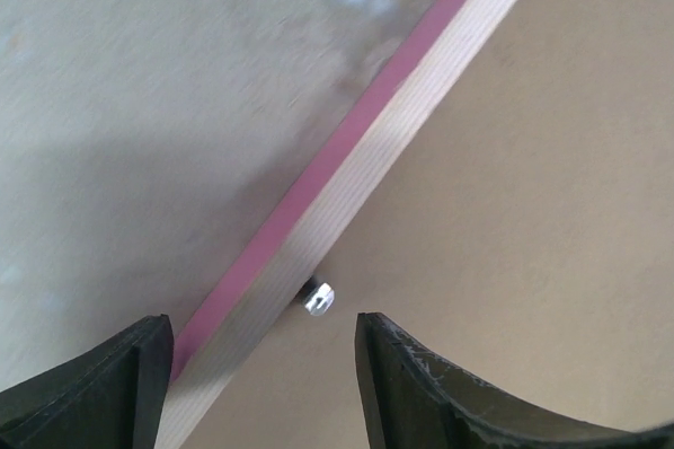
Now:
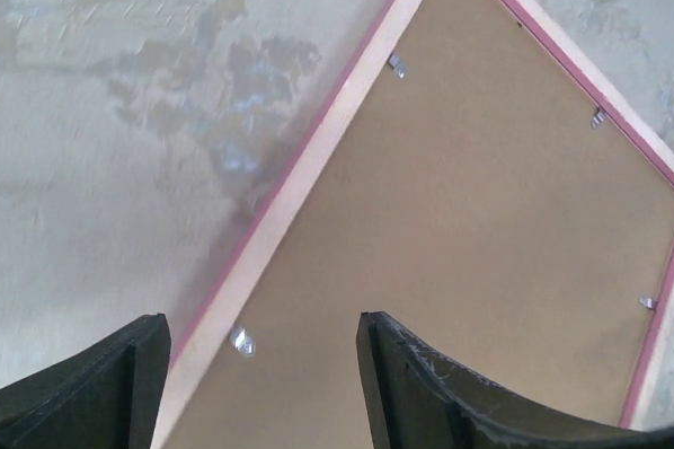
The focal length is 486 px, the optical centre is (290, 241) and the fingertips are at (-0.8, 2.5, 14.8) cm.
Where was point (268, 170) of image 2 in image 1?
[407, 17]
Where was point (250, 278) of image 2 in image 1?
[345, 201]
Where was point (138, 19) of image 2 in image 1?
out of view
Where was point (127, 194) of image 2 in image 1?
[178, 18]
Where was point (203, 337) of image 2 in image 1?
[265, 289]
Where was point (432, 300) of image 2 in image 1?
[571, 256]
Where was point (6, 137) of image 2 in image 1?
out of view
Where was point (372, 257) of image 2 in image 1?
[516, 188]
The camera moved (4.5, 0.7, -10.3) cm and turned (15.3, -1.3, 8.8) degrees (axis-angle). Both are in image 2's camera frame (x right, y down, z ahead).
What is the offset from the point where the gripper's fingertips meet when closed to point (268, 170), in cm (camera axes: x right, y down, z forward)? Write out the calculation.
Match in image 1: (407, 17)
Lens distortion: small
Corrected for the turn = (407, 17) rotated by (-15.3, 1.3, -8.8) degrees = (385, 145)
Parallax in x = 385 − 268 = 117 px
Pixels from centre = 385 − 290 = 95 px
Depth = (focal length × move right − pixels from centre × move ahead) ÷ parallax = (486 × 4.5 − 95 × (-10.3)) ÷ 117 = (2187 − (-978.5)) ÷ 117 = 3165.5 ÷ 117 = 27.1 cm
Right of the camera = (x − centre x) × depth ÷ focal length = (268 − 290) × 27.1 ÷ 486 = -1.2 cm
Down from the camera = (y − centre y) × depth ÷ focal length = (170 − 241) × 27.1 ÷ 486 = -4.0 cm
From the fingertips = (right, down, depth) − fingertips = (-1.2, -4.0, 27.1) − (-0.8, 2.5, 14.8) = (-0.4, -6.5, 12.3) cm
Would closing now pinch that exact spot? no
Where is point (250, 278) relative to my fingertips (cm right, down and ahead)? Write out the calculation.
Match in image 1: (345, 201)
Lens distortion: small
Corrected for the turn = (345, 201) rotated by (-15.3, 1.3, -8.8) degrees = (360, 322)
Parallax in x = 360 − 250 = 110 px
Pixels from centre = 360 − 290 = 70 px
Depth = (focal length × move right − pixels from centre × move ahead) ÷ parallax = (486 × 4.5 − 70 × (-10.3)) ÷ 110 = (2187 − (-721)) ÷ 110 = 2908 ÷ 110 = 26.4 cm
Right of the camera = (x − centre x) × depth ÷ focal length = (250 − 290) × 26.4 ÷ 486 = -2.2 cm
Down from the camera = (y − centre y) × depth ÷ focal length = (278 − 241) × 26.4 ÷ 486 = 2.0 cm
From the fingertips = (right, down, depth) − fingertips = (-2.2, 2.0, 26.4) − (-0.8, 2.5, 14.8) = (-1.4, -0.5, 11.6) cm
Would closing now pinch that exact spot? no
